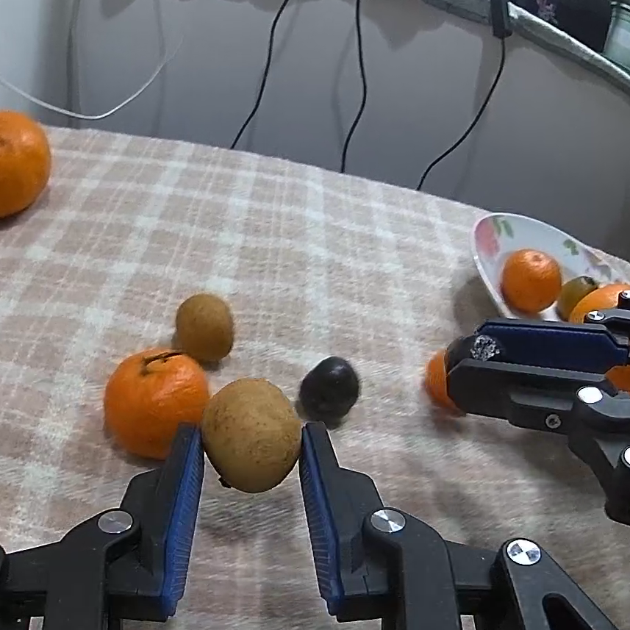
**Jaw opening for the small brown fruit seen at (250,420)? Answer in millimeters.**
25 millimeters

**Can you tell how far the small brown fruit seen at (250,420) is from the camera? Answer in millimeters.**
108 millimeters

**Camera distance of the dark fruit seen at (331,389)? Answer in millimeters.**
165 millimeters

